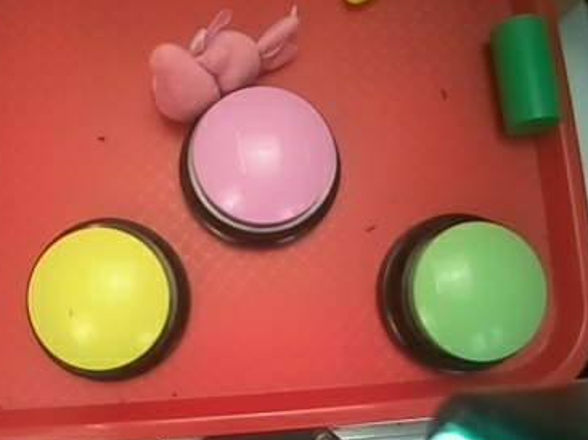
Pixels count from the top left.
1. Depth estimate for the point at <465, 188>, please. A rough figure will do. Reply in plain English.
The point at <465, 188> appears at a camera distance of 0.32 m.
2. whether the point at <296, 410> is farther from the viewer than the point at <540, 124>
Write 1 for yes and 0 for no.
0
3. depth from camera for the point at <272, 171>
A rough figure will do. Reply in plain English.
The point at <272, 171> is at a depth of 0.28 m.
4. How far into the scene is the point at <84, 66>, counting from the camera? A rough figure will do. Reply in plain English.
The point at <84, 66> sits 0.31 m from the camera.
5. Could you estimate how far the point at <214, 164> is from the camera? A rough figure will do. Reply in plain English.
The point at <214, 164> is at a depth of 0.28 m.
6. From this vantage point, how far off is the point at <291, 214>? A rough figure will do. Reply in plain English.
Measured from the camera, the point at <291, 214> is 0.28 m away.
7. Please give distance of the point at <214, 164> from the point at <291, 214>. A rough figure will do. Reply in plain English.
The Euclidean distance from the point at <214, 164> to the point at <291, 214> measures 0.05 m.
